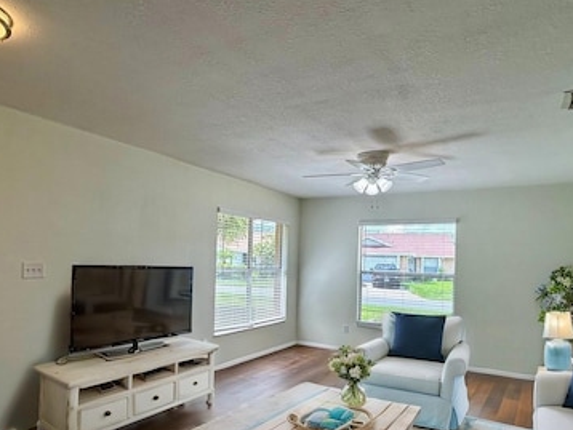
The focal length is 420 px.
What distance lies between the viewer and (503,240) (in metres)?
5.75

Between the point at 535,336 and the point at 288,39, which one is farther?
the point at 535,336

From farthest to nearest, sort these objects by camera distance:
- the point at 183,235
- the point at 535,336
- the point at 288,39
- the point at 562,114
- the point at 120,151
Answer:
1. the point at 535,336
2. the point at 183,235
3. the point at 120,151
4. the point at 562,114
5. the point at 288,39

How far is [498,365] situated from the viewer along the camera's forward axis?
5.55m

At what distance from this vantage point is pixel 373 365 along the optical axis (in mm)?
3807

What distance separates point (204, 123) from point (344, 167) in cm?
200

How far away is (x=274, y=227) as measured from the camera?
20.9 feet

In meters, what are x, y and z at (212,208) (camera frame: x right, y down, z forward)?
(-0.94, -0.06, 4.95)

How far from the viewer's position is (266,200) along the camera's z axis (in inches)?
239

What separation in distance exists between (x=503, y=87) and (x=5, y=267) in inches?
137

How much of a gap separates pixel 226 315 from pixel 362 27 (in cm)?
398

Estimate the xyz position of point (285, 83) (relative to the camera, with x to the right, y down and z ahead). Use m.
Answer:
(-0.03, -0.76, 2.58)

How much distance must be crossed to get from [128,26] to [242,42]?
0.53 m

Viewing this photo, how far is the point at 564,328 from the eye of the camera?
407cm

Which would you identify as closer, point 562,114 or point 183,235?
point 562,114

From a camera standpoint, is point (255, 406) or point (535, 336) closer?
point (255, 406)

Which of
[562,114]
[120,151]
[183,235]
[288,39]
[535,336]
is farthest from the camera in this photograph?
[535,336]

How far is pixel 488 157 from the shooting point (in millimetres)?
4311

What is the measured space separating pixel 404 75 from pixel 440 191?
3890 mm

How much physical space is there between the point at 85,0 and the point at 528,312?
5.75m

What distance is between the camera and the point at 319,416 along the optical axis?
240 cm

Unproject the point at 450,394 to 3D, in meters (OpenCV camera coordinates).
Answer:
(1.30, 1.47, 3.44)

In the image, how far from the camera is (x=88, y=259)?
3417 mm
